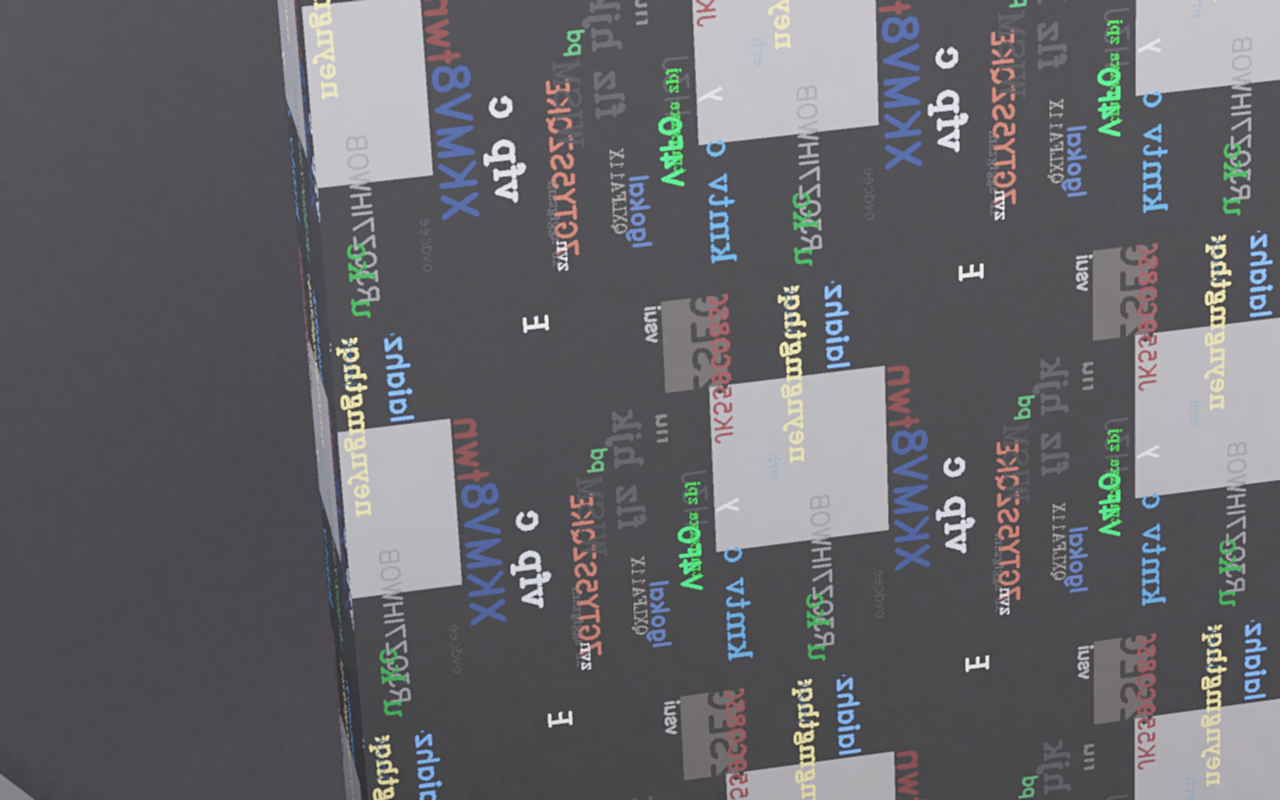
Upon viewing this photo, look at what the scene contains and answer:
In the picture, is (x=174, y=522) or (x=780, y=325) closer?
(x=780, y=325)

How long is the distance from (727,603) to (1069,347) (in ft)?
0.27

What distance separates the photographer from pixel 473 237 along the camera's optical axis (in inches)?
30.68

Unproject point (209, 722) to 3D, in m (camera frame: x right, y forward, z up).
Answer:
(-0.105, 1.039, -0.079)

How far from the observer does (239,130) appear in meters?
0.99

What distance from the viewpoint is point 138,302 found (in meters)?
0.99

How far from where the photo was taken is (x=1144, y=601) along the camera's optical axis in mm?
837

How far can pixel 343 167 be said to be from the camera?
0.77 metres

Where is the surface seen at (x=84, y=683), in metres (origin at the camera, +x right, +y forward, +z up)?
(-0.133, 1.013, -0.068)

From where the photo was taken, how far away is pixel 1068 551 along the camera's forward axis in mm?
830

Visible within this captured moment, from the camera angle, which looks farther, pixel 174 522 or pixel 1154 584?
pixel 174 522

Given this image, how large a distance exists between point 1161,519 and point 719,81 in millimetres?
132

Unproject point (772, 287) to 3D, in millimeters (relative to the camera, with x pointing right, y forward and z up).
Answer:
(25, 795, 21)

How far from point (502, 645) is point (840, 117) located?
0.399 ft

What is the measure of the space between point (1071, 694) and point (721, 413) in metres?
0.10

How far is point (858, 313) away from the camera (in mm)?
800

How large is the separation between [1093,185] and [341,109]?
14.4 cm

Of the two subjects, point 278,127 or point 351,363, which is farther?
point 278,127

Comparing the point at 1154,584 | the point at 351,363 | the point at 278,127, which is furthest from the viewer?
the point at 278,127

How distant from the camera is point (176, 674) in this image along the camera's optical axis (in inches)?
40.49

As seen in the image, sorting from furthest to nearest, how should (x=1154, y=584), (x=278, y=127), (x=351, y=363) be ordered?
(x=278, y=127) → (x=1154, y=584) → (x=351, y=363)

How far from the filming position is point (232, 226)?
3.274ft
